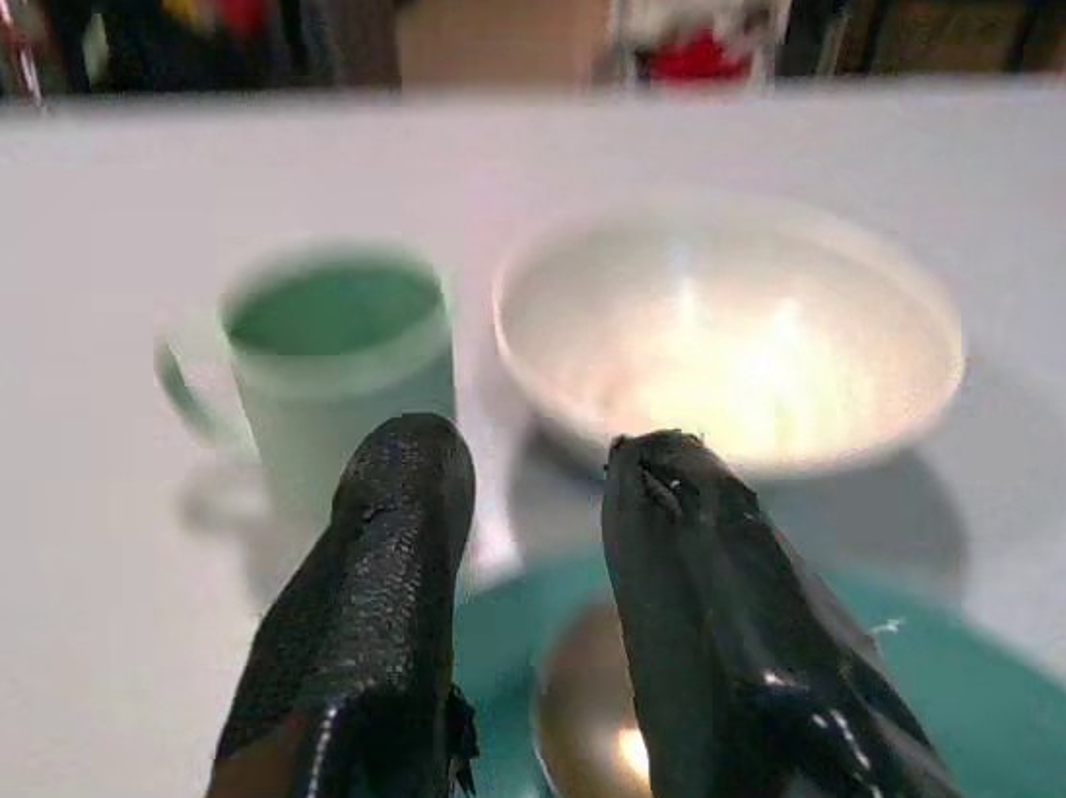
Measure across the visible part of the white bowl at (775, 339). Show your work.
Real span ~ 15.8 cm
Edge pixels: (493, 315), (964, 355)
Span in pixels = sqrt((964 - 493)**2 + (355 - 315)**2) = 473 px
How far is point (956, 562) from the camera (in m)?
0.272
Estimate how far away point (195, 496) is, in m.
0.320
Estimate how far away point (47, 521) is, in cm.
31.8
